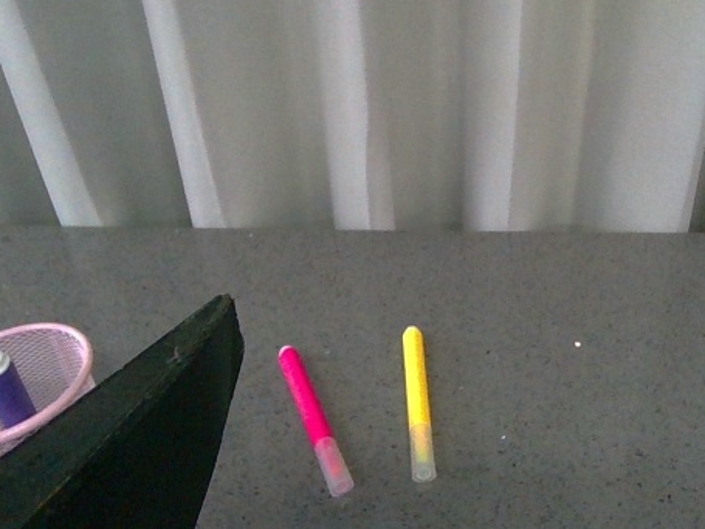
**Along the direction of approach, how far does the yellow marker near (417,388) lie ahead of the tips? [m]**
0.230

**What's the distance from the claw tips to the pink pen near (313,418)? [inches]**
14.3

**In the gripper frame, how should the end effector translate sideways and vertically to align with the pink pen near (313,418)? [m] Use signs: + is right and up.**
[-0.090, -0.284]

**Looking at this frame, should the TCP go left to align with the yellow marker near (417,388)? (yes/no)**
yes

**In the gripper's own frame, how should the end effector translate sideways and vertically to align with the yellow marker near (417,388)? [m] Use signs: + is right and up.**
[-0.020, -0.280]

